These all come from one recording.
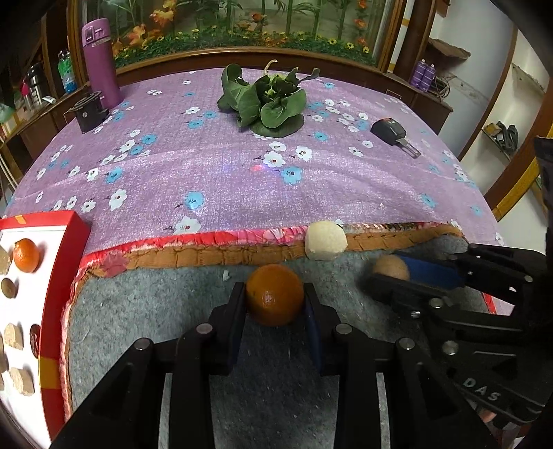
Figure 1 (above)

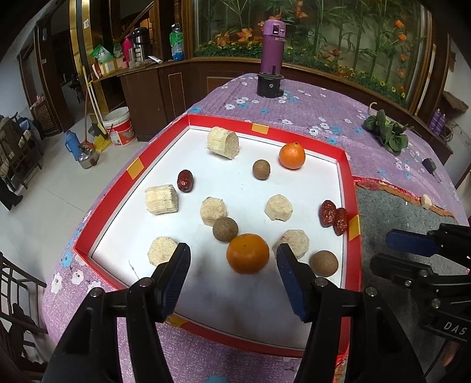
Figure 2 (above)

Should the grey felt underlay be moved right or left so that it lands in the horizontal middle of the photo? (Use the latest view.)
Left.
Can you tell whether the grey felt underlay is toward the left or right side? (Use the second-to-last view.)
Left.
